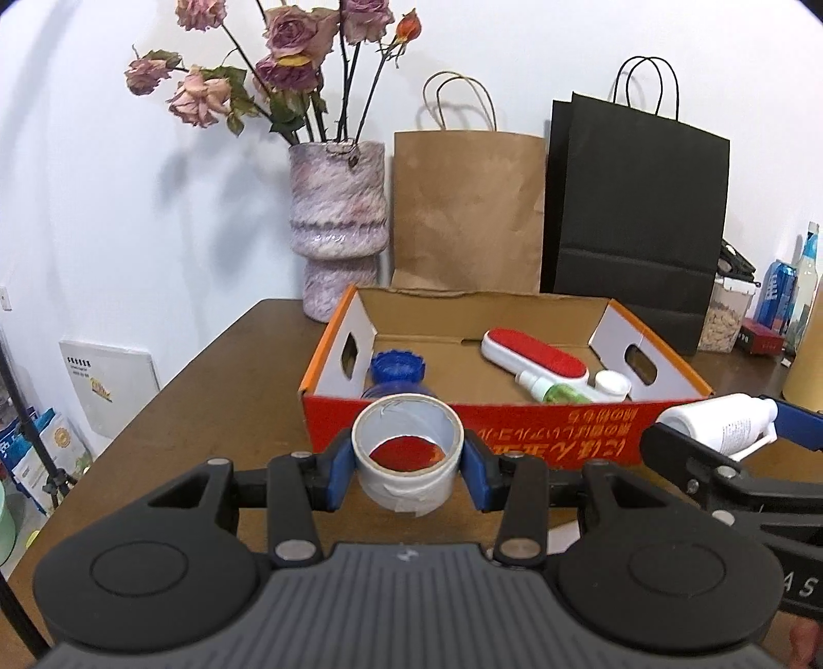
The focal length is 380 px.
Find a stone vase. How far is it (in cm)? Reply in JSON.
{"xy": [338, 222], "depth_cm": 43.5}
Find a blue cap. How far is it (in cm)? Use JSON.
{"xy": [390, 365], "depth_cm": 37.5}
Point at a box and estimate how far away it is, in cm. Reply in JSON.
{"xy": [444, 328], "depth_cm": 46.2}
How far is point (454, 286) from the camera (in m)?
0.509
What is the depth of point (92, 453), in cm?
96.4
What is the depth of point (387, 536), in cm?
22.4
